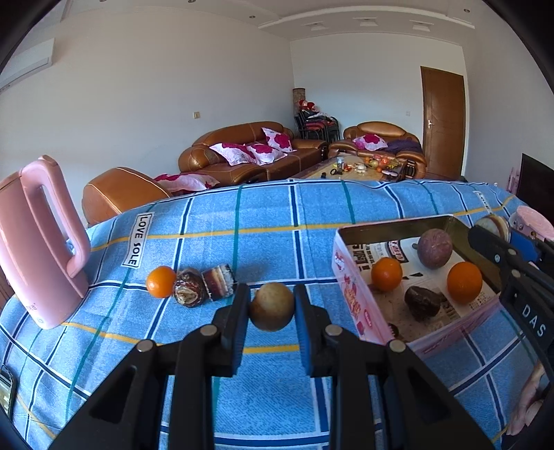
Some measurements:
1. I'd like the distance from the camera to the surface at x=358, y=165. Report lengths in inches. Number only.
68.4
2. dist the blue checked tablecloth at x=242, y=215 to the dark wrinkled fruit at x=189, y=288 (inches)? Number only.
5.2
3. Distance of the purple-brown round fruit at x=435, y=248 from the lens (inches)? Number only.
7.3
4. Kindly provide the distance between the purple-brown round fruit at x=435, y=248 and the surface at x=358, y=165. Report lengths in inches. Number only.
70.7
5. How far back from the lens is the blue checked tablecloth at x=242, y=215 (inches)? Number only.
11.5
6. The surface at x=197, y=134 — depth (inches)? Number only.
92.6
7. From the viewpoint of this shot, is the dark wrinkled fruit at x=189, y=288 under 12 inches away?
Yes.
